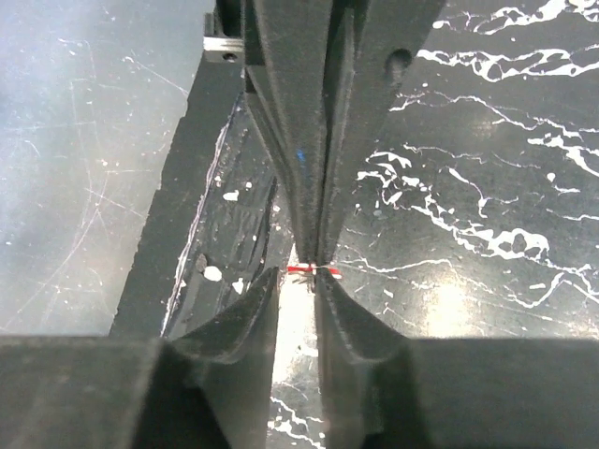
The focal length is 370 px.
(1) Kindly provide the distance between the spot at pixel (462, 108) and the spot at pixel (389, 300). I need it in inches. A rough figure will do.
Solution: 7 in
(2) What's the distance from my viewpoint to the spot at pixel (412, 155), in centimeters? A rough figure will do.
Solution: 33 cm
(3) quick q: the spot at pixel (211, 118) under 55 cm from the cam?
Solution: Yes
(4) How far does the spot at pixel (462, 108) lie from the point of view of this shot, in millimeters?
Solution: 325 mm
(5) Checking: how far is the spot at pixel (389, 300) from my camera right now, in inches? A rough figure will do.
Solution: 12 in
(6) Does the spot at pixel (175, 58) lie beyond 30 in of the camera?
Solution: No
